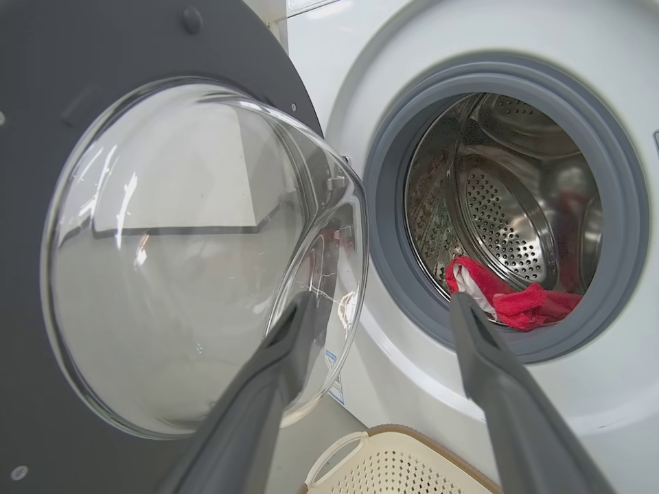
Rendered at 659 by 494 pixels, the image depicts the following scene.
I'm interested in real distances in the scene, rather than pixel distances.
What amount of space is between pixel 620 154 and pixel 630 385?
0.211 metres

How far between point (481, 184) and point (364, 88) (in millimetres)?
419

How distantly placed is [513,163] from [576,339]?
466 millimetres

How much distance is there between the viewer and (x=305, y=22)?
18.57 inches

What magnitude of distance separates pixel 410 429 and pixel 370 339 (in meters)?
0.155

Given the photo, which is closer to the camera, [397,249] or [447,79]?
[447,79]

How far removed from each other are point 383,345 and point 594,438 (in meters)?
0.306

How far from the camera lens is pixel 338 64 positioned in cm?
44.4

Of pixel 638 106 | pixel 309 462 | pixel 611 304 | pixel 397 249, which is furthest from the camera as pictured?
pixel 309 462

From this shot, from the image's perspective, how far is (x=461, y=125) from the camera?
2.343 feet

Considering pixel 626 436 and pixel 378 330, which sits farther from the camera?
pixel 378 330

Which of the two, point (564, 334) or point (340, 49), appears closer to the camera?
point (564, 334)

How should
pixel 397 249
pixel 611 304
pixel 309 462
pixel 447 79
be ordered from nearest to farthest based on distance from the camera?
pixel 611 304
pixel 447 79
pixel 397 249
pixel 309 462

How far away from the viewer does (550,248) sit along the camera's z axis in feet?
2.082

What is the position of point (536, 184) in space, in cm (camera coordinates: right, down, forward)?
(40.9, -12.7, 63.1)

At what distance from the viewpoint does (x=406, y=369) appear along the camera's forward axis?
0.503m

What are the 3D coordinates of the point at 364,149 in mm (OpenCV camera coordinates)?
(49, -133, 471)

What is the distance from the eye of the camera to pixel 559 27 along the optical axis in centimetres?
25.6

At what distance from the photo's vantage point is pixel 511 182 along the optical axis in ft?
2.219

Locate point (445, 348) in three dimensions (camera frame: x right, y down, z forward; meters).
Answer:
(0.162, 0.142, 0.446)

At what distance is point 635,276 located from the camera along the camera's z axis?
25.1cm

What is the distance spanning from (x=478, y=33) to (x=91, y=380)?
0.407 metres

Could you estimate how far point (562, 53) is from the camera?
0.259m
